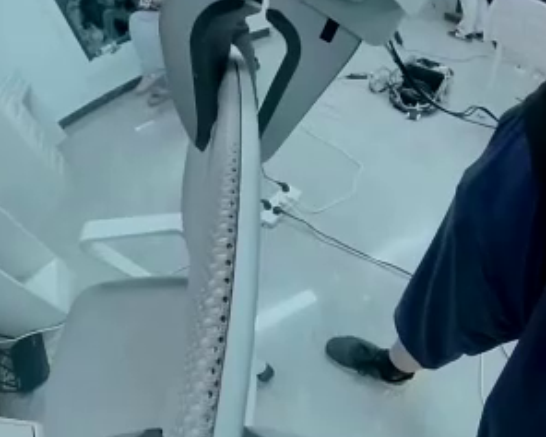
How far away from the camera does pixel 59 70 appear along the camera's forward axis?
1.964m

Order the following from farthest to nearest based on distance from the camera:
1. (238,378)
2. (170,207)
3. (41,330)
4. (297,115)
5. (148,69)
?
1. (148,69)
2. (170,207)
3. (41,330)
4. (297,115)
5. (238,378)

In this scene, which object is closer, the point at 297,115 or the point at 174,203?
the point at 297,115

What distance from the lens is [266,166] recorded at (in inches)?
55.82

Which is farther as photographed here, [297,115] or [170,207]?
[170,207]

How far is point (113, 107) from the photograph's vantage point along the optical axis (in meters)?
2.221

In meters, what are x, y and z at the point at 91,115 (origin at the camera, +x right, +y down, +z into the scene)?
(-1.564, -1.045, 2.221)

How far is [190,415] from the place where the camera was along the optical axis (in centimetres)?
7.2

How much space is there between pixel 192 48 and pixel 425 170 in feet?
4.686

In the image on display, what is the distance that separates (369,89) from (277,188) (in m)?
1.103

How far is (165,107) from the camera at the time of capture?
202.8cm

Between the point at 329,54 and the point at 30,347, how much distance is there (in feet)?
4.433

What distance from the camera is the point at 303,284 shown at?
3.263 ft

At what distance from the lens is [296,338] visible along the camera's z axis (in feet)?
2.842

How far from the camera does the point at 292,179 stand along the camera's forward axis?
1.345 meters

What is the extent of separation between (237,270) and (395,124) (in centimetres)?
173.6

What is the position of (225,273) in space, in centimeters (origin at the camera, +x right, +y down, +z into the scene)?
(-1.8, 2.1, 10.5)

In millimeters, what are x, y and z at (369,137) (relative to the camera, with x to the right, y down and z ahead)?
(506, -427, 1527)

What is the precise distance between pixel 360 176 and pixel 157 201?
3.195ft

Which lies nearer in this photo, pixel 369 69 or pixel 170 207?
pixel 170 207

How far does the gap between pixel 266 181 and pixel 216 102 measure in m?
1.180

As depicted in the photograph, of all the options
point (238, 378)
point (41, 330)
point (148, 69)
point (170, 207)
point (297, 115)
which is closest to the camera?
point (238, 378)

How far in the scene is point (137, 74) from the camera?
95.77 inches
